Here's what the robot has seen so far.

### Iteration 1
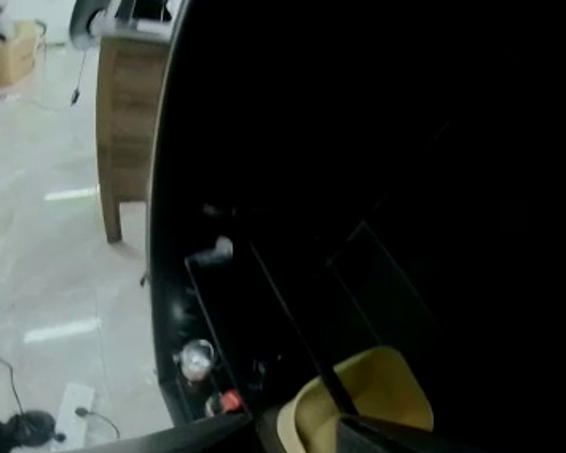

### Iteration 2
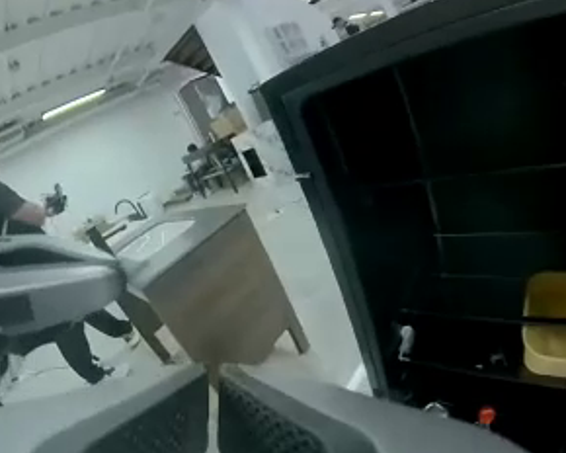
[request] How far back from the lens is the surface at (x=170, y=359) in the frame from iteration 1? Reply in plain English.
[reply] About 18.5 inches.
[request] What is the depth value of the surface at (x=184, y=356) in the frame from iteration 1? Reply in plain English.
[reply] It's roughly 15.4 inches from the lens.
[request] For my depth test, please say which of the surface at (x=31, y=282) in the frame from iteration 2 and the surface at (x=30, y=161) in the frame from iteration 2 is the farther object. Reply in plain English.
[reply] The surface at (x=30, y=161) in the frame from iteration 2, it's more distant.
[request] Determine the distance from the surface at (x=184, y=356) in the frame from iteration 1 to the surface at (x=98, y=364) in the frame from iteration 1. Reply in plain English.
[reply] Close to 19.1 inches.
